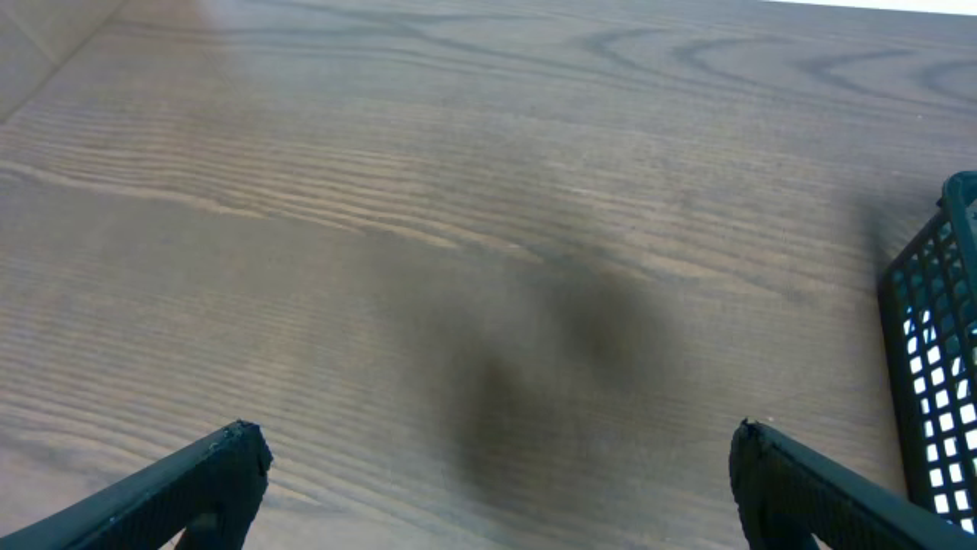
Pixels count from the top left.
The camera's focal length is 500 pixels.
The side offset from the fingertips to the black container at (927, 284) works out to 243 mm to the right.
The axial distance from the jaws to the black container is 173 mm.
